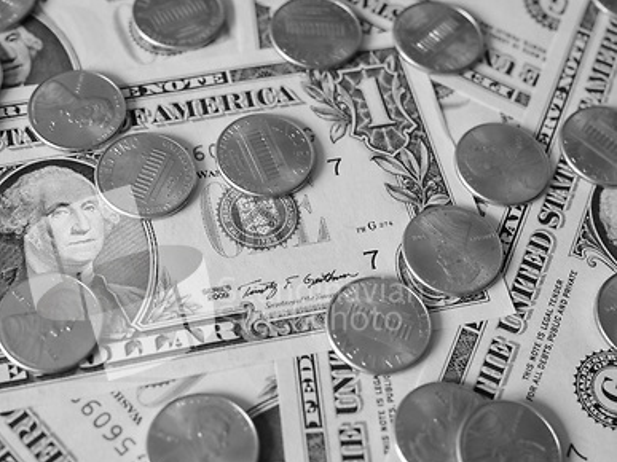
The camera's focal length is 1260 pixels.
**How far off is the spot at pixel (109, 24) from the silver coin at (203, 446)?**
roughly 93 mm

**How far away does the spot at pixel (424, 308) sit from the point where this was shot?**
roughly 225 mm

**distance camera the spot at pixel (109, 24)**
roughly 255 mm

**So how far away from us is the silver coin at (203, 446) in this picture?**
roughly 212 mm

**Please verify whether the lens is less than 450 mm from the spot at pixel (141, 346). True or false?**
true

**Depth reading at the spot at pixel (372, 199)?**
roughly 238 mm

